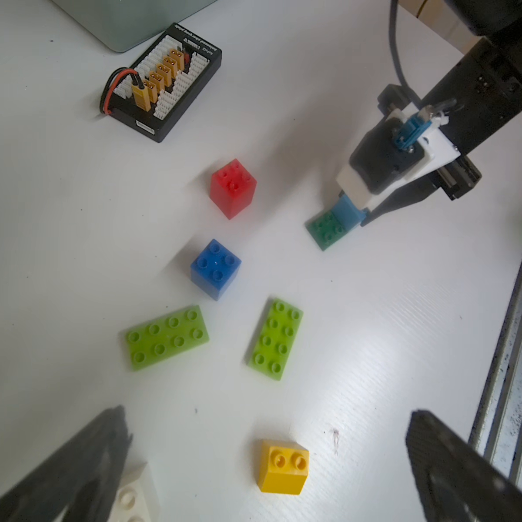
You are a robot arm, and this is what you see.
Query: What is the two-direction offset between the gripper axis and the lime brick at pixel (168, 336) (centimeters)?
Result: Move 8.2 cm left and 7.6 cm down.
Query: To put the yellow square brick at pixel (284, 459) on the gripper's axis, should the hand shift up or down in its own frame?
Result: The gripper should go down.
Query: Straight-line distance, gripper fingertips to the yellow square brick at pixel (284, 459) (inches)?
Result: approx 5.9 in
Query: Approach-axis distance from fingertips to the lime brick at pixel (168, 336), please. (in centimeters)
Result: 12.8 cm more.
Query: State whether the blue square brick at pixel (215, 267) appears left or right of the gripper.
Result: left
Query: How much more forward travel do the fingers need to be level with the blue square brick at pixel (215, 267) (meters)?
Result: About 0.153 m.
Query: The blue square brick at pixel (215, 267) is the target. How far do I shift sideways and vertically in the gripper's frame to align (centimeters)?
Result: Go 4.4 cm left and 2.9 cm down.
